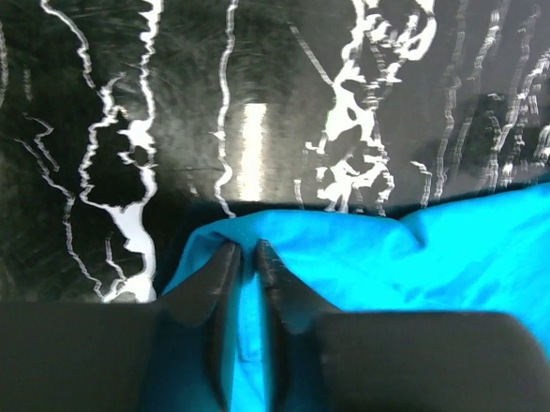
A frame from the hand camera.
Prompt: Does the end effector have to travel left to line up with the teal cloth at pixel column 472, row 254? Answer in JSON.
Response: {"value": false}

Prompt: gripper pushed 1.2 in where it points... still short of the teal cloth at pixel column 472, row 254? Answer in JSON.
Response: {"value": true}

